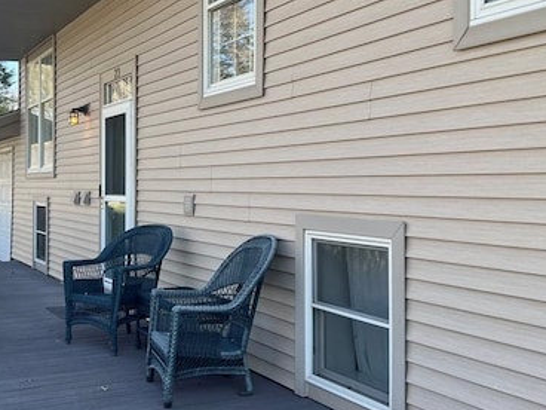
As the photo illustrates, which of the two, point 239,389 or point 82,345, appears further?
point 82,345

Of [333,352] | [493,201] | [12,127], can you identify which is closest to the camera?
[493,201]

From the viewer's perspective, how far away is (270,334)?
441cm

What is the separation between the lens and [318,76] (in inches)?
152

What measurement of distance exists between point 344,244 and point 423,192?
0.72 m

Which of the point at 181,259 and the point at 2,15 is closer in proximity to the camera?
the point at 181,259

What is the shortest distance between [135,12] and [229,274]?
3515 millimetres

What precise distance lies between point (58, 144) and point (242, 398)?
6007 mm

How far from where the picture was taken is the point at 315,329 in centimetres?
399

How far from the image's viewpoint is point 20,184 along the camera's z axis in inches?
428

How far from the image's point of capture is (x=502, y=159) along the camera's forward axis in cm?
277

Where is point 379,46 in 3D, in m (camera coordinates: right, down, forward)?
(0.55, -0.82, 3.40)

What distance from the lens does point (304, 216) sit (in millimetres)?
3990

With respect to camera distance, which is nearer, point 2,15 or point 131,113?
point 131,113

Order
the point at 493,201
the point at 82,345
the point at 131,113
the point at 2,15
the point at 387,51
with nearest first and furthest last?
the point at 493,201 < the point at 387,51 < the point at 82,345 < the point at 131,113 < the point at 2,15

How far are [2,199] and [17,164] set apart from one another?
57.5 inches

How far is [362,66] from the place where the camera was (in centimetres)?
352

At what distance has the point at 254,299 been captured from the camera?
4020 mm

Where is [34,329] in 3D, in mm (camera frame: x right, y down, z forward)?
(-2180, 1133, 5892)

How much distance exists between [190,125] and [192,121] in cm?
4

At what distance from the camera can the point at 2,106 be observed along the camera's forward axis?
62.5 feet

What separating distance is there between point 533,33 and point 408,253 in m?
1.17

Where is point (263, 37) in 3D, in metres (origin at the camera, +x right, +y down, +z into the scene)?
(-0.07, -1.13, 4.38)
